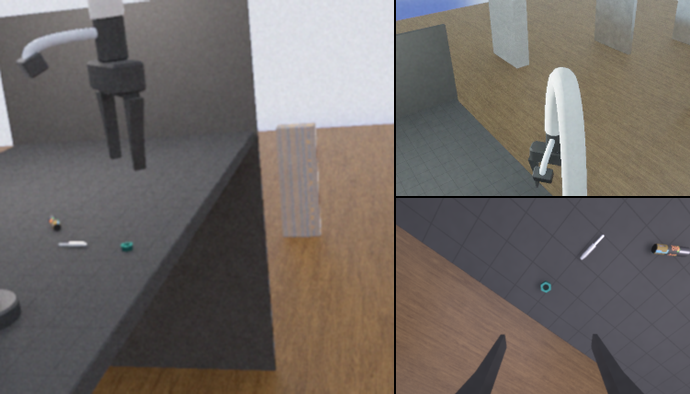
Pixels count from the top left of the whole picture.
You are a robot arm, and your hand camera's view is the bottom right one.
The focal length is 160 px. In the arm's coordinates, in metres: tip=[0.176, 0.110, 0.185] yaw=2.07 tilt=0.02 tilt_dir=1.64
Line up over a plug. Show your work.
Plug: at (590, 248)
Spot straight below the gripper: (547, 296)
Error right in the image ≈ 0.065 m
Error up in the image ≈ 0.077 m
Image right, in the arm's axes = (cos(yaw), sin(yaw)) = (cos(2.07), sin(2.07)) = (-0.479, 0.878)
Image up, in the arm's axes = (-sin(yaw), cos(yaw)) = (-0.878, -0.479)
Move = error right × image right + error up × image up = 0.065 × (-0.479, 0.878) + 0.077 × (-0.878, -0.479) = (-0.099, 0.020) m
Target = tip + move = (0.176, 0.110) + (-0.099, 0.020) = (0.077, 0.130) m
Length of the move = √((-0.099)² + 0.020²) = 0.101 m
Lined up to begin with (within 0.02 m)? 0.101 ≥ 0.02, so no
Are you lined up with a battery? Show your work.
Battery: at (670, 250)
Spot straight below the gripper: (547, 296)
Error right in the image ≈ 0.180 m
Error up in the image ≈ 0.075 m
Image right, in the arm's axes = (cos(yaw), sin(yaw)) = (cos(2.07), sin(2.07)) = (-0.479, 0.878)
Image up, in the arm's axes = (-sin(yaw), cos(yaw)) = (-0.878, -0.479)
Move = error right × image right + error up × image up = 0.180 × (-0.479, 0.878) + 0.075 × (-0.878, -0.479) = (-0.152, 0.122) m
Target = tip + move = (0.176, 0.110) + (-0.152, 0.122) = (0.024, 0.232) m
Length of the move = √((-0.152)² + 0.122²) = 0.195 m
Lined up (within 0.02 m)? 0.195 ≥ 0.02, so no
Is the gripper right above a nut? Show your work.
Nut: at (547, 289)
Spot straight below the gripper: (547, 296)
Error right in the image ≈ 0.001 m
Error up in the image ≈ 0.014 m
Image right, in the arm's axes = (cos(yaw), sin(yaw)) = (cos(2.07), sin(2.07)) = (-0.479, 0.878)
Image up, in the arm's axes = (-sin(yaw), cos(yaw)) = (-0.878, -0.479)
Move = error right × image right + error up × image up = 0.001 × (-0.479, 0.878) + 0.014 × (-0.878, -0.479) = (-0.013, -0.006) m
Target = tip + move = (0.176, 0.110) + (-0.013, -0.006) = (0.163, 0.104) m
Length of the move = √((-0.013)² + (-0.006)²) = 0.014 m
Lined up (within 0.02 m)? 0.014 < 0.02, so yes
